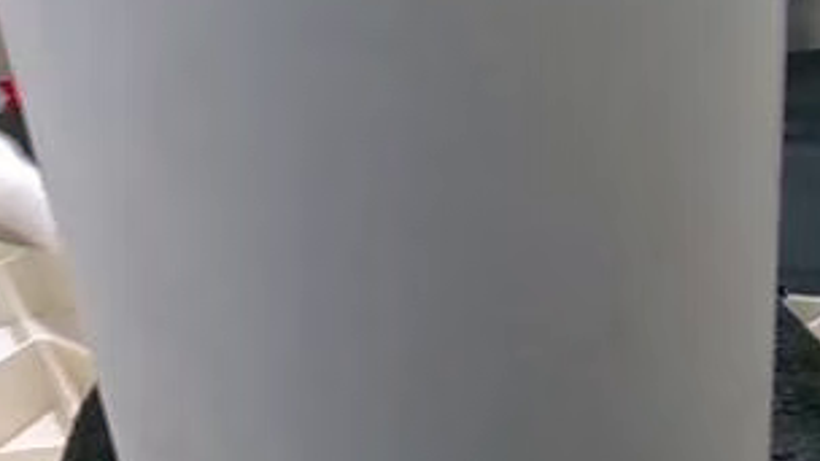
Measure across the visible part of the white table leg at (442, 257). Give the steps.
Real span ≈ 4.1 cm
Opposite edges: (71, 257), (775, 257)
Span in the image = 775 − 71 = 704 px
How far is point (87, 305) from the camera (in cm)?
6.4
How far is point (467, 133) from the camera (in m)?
0.055
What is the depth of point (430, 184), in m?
0.056
